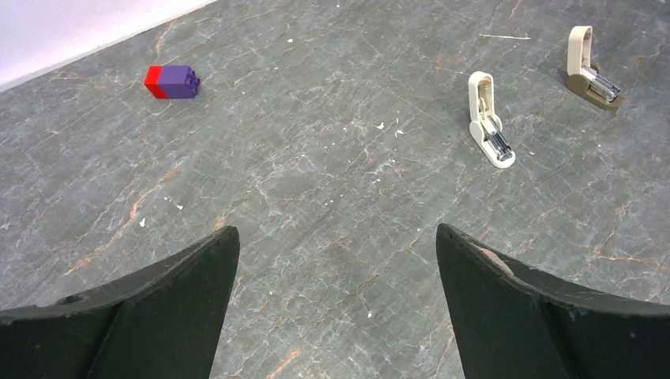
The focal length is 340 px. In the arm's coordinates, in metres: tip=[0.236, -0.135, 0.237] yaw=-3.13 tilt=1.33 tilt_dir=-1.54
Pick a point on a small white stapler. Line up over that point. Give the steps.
Small white stapler: pixel (484, 124)
Going straight down, the gripper lands at: (358, 302)
Error right in the image ≈ 0.155 m
Error up in the image ≈ 0.193 m
Image right, in the arm's axes = (cos(yaw), sin(yaw)) = (cos(-3.13), sin(-3.13)) = (-1.000, -0.012)
Image up, in the arm's axes = (-sin(yaw), cos(yaw)) = (0.012, -1.000)
Move = error right × image right + error up × image up = 0.155 × (-1.000, -0.012) + 0.193 × (0.012, -1.000) = (-0.153, -0.195) m
Target = tip + move = (0.236, -0.135) + (-0.153, -0.195) = (0.083, -0.330) m
Length of the move = √((-0.153)² + (-0.195)²) = 0.248 m
Lined up before the move (within 0.02 m)? 0.248 ≥ 0.02, so no
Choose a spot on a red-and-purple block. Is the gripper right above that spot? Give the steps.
Red-and-purple block: pixel (171, 82)
Going straight down, the gripper lands at: (358, 302)
Error right in the image ≈ -0.239 m
Error up in the image ≈ 0.278 m
Image right, in the arm's axes = (cos(yaw), sin(yaw)) = (cos(-3.13), sin(-3.13)) = (-1.000, -0.012)
Image up, in the arm's axes = (-sin(yaw), cos(yaw)) = (0.012, -1.000)
Move = error right × image right + error up × image up = -0.239 × (-1.000, -0.012) + 0.278 × (0.012, -1.000) = (0.242, -0.275) m
Target = tip + move = (0.236, -0.135) + (0.242, -0.275) = (0.478, -0.410) m
Length of the move = √(0.242² + (-0.275)²) = 0.366 m
Lined up (within 0.02 m)? 0.366 ≥ 0.02, so no
